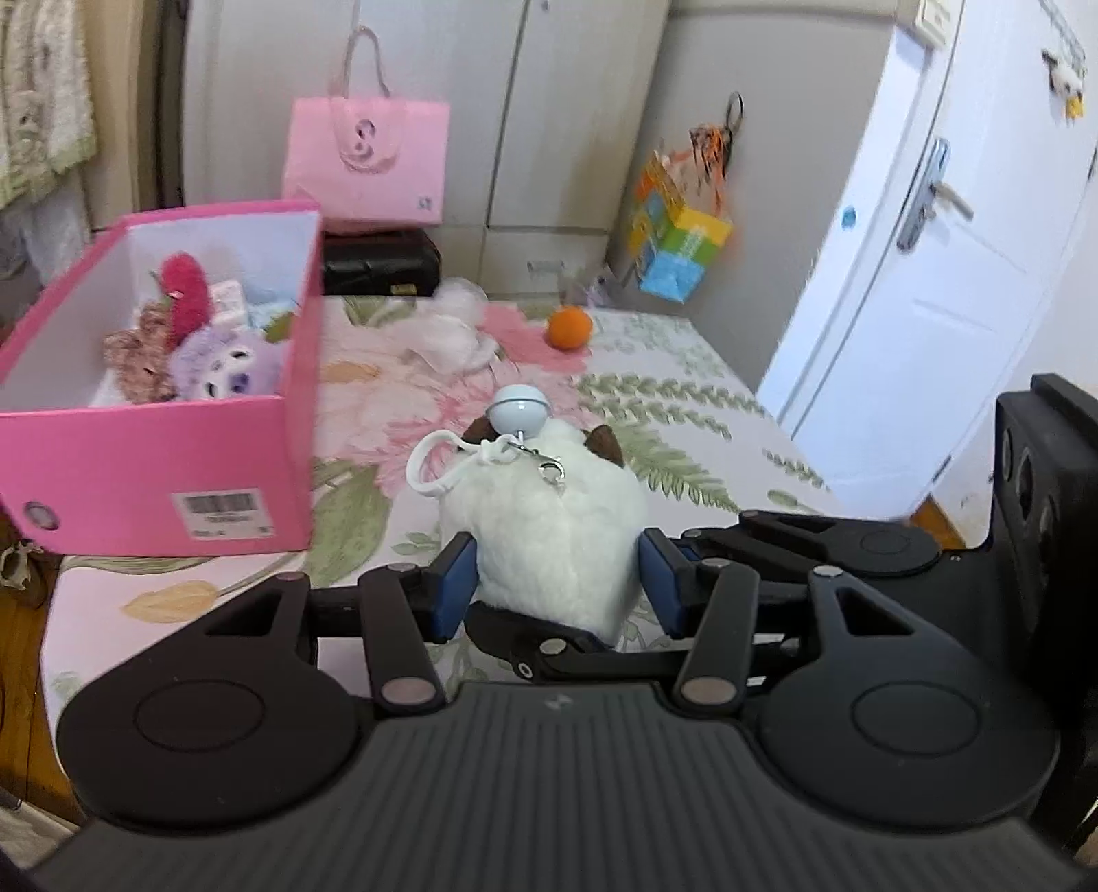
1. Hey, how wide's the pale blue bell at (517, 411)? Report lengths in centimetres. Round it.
2 cm
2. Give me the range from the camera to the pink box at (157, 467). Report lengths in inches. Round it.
7 in
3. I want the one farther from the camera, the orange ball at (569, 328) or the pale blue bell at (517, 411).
the orange ball
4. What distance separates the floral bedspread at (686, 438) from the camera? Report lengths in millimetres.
419 mm
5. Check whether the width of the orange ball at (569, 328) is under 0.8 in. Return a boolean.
false
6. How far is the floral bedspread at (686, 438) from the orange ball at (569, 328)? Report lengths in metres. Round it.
0.15 m
